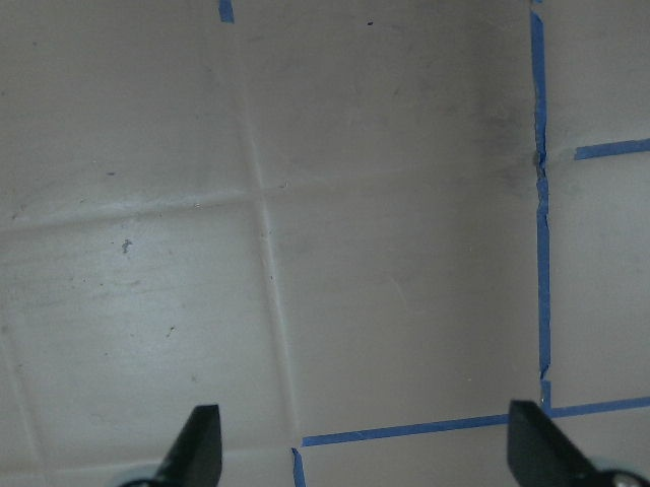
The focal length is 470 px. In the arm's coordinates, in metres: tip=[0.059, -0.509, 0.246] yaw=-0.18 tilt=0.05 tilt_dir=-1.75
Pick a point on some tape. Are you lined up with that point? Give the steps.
Tape: at (628, 146)
Where the gripper would land: (341, 262)
Offset right in the picture ≈ 0.240 m
Offset up in the picture ≈ 0.094 m
Picture right, in the arm's axes = (cos(yaw), sin(yaw)) = (cos(-0.18), sin(-0.18)) = (0.984, -0.179)
Picture up, in the arm's axes = (-sin(yaw), cos(yaw)) = (0.179, 0.984)
Move = offset right × picture right + offset up × picture up = 0.240 × (0.984, -0.179) + 0.094 × (0.179, 0.984) = (0.253, 0.050) m
Target = tip + move = (0.059, -0.509) + (0.253, 0.050) = (0.312, -0.459) m
Length of the move = √(0.253² + 0.050²) = 0.258 m
Lined up (within 0.02 m)? 0.258 ≥ 0.02, so no
